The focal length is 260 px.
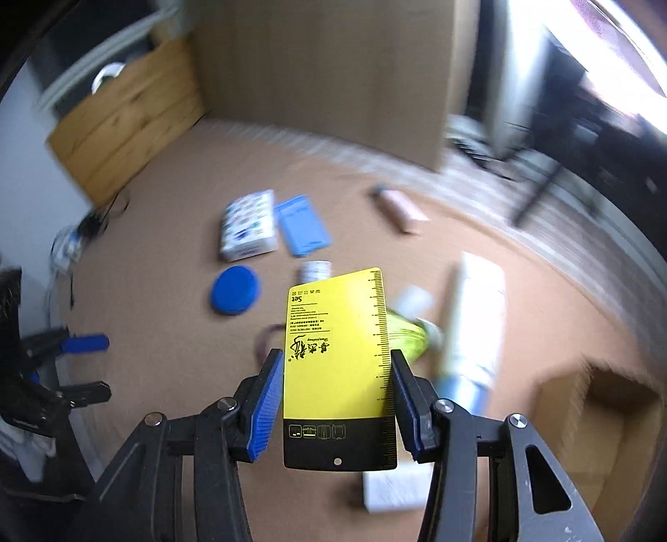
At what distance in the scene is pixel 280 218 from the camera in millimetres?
288

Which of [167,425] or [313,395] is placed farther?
[313,395]

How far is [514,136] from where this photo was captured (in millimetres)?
238

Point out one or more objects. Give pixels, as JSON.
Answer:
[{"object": "cardboard box", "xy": [600, 421]}]

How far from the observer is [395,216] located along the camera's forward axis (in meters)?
0.26

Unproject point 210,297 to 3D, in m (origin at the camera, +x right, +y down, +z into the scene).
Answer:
(-0.136, 0.009, 0.258)

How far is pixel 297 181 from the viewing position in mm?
320

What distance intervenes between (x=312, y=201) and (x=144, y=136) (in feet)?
1.78

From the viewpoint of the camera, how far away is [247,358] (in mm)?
223

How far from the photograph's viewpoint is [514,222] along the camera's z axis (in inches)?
9.59

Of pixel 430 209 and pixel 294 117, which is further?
pixel 294 117

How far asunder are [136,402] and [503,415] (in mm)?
380

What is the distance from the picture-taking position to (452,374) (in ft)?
0.54

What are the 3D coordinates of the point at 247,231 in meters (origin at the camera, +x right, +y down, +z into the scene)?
(-0.091, -0.061, 0.254)

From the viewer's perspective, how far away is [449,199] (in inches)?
10.78

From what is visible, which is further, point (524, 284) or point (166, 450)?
point (524, 284)

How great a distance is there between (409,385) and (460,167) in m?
0.33

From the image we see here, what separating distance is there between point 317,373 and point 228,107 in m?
0.61
